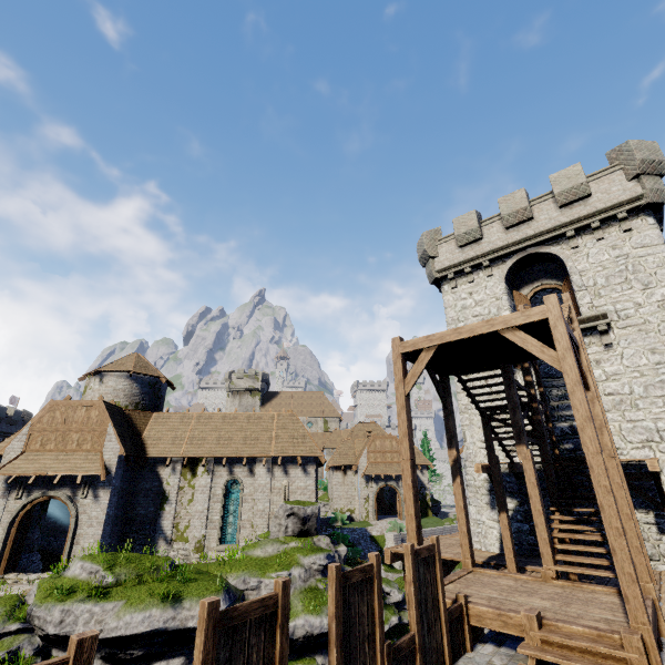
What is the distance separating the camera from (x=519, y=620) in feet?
21.6

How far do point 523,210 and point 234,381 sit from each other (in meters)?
59.3

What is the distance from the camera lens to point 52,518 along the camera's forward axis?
2691cm

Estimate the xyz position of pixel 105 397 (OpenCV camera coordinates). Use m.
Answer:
(-16.21, 4.63, 25.43)

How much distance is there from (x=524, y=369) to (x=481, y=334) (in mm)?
5348

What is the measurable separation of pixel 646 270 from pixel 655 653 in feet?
48.5

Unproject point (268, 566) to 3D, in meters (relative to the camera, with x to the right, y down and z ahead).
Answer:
(-3.09, 11.35, 17.37)

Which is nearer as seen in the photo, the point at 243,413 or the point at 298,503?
the point at 298,503

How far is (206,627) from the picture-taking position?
3.35 metres

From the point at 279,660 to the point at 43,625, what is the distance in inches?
604

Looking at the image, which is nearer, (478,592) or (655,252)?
(478,592)

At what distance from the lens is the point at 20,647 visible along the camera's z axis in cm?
1287

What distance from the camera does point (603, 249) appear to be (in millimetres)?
16241

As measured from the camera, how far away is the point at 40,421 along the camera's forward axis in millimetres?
21522

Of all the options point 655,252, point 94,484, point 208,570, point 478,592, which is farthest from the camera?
point 94,484

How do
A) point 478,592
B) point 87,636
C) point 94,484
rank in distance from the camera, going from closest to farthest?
point 87,636 → point 478,592 → point 94,484

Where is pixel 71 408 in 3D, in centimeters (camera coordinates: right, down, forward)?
(-1610, 468, 2195)

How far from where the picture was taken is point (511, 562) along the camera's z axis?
37.0 ft

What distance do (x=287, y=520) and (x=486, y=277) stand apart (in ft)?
57.3

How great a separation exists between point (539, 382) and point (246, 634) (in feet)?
45.9

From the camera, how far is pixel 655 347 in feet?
46.4

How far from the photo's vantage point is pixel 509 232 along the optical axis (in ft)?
62.0

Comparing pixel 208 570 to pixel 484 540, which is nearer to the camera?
pixel 484 540
